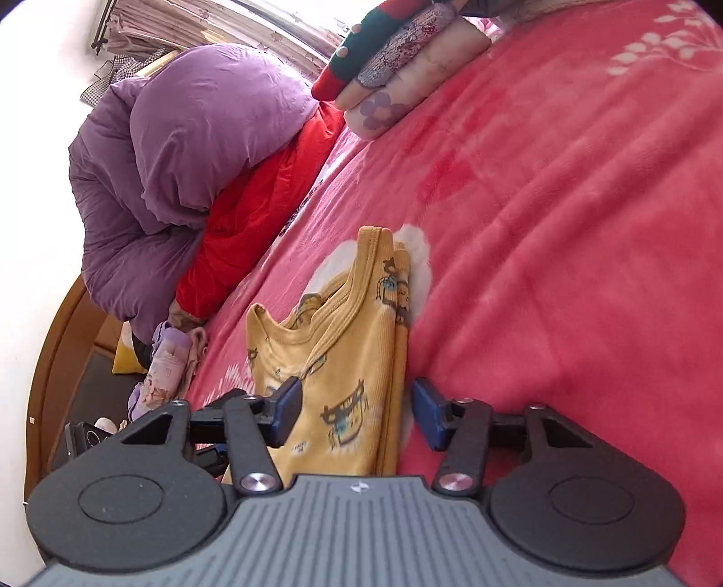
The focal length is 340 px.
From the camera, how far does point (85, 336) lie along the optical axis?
1066 mm

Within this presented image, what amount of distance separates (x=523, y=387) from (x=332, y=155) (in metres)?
0.597

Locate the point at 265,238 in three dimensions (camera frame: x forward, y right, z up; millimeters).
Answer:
(592, -168, 122)

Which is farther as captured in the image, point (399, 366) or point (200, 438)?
point (399, 366)

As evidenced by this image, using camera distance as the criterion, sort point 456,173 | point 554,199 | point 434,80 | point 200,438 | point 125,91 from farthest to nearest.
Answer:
point 125,91 > point 434,80 > point 456,173 > point 554,199 > point 200,438

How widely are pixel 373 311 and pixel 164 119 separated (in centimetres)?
61.4

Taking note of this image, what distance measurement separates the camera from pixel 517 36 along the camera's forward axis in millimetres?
207

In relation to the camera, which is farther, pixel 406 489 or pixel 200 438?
pixel 200 438

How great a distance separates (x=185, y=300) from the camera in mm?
700

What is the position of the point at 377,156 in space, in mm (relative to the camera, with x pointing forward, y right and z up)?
(324, 21, 153)

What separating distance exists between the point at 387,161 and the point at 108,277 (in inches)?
31.76

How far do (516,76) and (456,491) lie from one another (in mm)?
256

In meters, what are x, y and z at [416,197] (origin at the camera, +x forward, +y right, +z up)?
(0.219, 0.040, 0.073)

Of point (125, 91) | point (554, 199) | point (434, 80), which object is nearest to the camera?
point (554, 199)

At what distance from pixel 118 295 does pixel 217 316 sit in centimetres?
32.9

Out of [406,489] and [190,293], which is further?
[190,293]

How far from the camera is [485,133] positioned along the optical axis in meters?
0.184

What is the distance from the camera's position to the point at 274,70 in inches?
23.75

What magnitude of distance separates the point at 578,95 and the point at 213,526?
22.3cm

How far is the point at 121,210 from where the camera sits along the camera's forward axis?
72.2cm

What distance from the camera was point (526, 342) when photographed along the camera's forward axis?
110 mm

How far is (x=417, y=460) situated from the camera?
0.118 meters

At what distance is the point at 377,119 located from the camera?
1.160 ft
